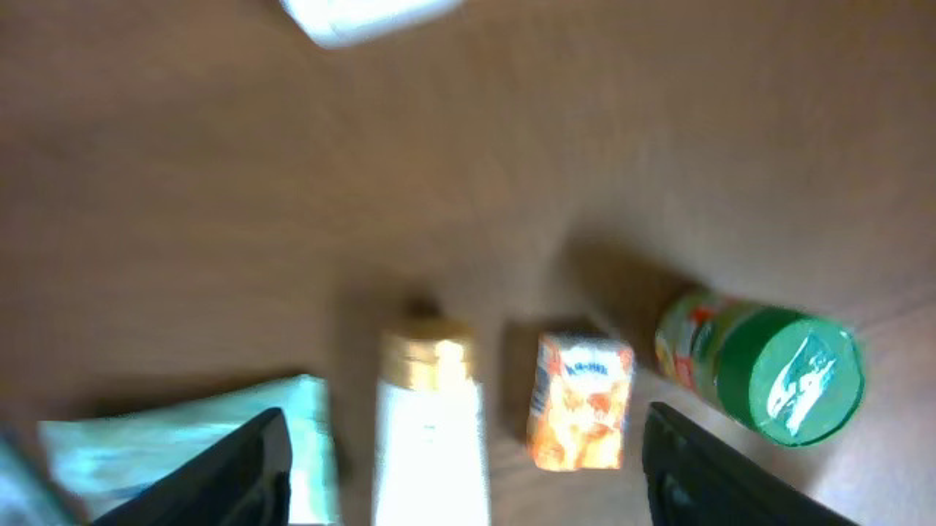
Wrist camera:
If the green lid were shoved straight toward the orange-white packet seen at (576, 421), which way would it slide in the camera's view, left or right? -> left
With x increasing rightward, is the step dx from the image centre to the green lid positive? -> yes
